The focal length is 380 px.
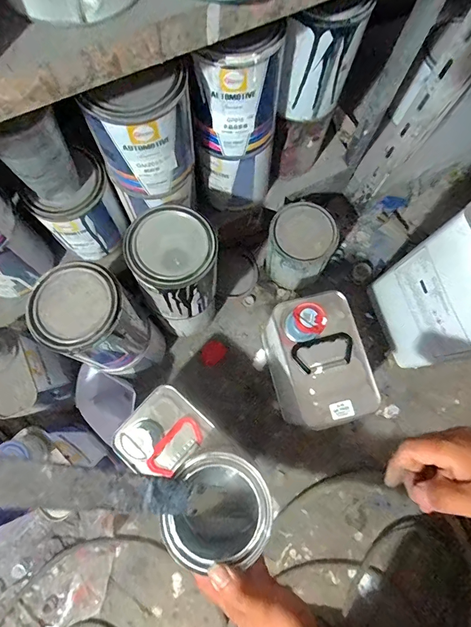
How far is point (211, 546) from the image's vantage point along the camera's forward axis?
0.467 m

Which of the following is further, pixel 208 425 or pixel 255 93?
pixel 208 425

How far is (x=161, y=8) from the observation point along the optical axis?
27.5 centimetres

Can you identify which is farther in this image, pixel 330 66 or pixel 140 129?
pixel 330 66

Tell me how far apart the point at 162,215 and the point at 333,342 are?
0.282 metres

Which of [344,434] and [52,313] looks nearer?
[52,313]

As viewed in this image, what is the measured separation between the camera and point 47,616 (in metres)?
0.585

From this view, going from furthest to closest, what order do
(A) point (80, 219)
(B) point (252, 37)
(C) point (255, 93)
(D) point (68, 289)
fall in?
(A) point (80, 219) → (D) point (68, 289) → (C) point (255, 93) → (B) point (252, 37)

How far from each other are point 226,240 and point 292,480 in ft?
1.404

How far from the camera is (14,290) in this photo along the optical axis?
0.556 meters

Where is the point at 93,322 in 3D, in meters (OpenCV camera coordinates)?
(-0.158, 0.010, 0.424)

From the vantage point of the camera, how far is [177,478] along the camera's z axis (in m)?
0.371

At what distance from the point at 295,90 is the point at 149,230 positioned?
0.808 feet

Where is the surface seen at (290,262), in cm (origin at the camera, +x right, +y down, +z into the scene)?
(8.6, -8.0, 59.6)

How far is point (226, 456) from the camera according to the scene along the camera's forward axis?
15.21 inches

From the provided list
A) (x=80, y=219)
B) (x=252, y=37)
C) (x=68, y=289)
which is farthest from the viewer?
(x=80, y=219)

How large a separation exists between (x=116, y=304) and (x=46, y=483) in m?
0.208

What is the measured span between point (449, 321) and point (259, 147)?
330mm

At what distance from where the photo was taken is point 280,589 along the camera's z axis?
41.5cm

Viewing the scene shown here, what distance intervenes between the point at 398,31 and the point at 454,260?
26.6 cm

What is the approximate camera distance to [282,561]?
0.605 metres

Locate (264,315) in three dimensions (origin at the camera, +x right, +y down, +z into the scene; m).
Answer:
(0.053, 0.004, 0.696)

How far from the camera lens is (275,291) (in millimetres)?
698
